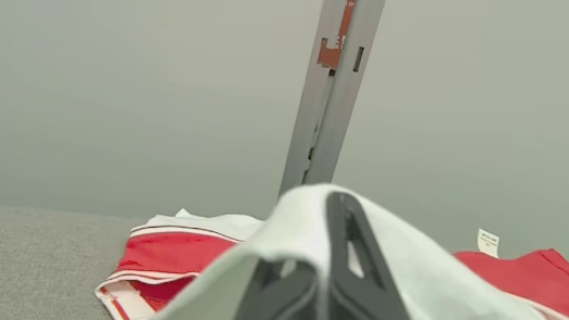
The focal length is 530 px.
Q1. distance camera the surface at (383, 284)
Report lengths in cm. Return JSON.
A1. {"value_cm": 8.1}

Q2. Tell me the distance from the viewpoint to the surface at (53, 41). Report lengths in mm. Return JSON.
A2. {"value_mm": 634}

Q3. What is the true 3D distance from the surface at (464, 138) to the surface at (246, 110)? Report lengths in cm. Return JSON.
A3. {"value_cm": 34.3}

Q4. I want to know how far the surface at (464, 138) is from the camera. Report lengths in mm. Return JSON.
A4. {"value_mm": 807}

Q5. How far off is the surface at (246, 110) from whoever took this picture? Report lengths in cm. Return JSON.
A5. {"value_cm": 71.9}

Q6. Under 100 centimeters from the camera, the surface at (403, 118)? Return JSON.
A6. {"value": true}

